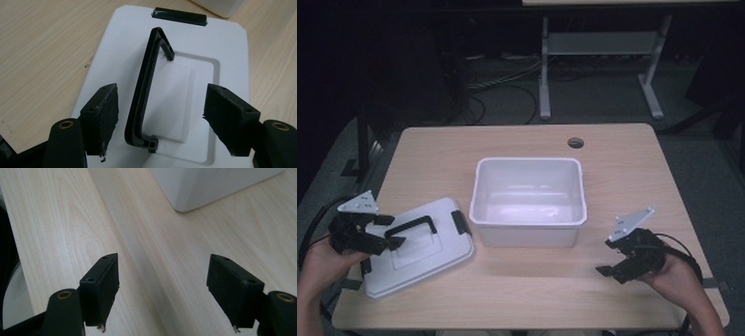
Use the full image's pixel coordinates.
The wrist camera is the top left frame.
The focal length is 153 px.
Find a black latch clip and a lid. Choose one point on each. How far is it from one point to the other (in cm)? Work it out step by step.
Black latch clip: at (180, 15), depth ~ 19.2 cm
Lid: at (216, 69), depth ~ 17.1 cm
Offset in the image plane ~ 7.9 cm
Depth offset = 19.2 - 17.1 = 2.1 cm
Total distance = sqrt(offset in the image plane**2 + depth offset**2) = sqrt(7.9**2 + 2.1**2) = 8.2 cm
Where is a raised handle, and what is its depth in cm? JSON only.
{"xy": [145, 94], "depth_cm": 12.0}
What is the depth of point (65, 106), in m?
0.18
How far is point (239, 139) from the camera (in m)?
0.07
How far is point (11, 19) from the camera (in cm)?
23.4
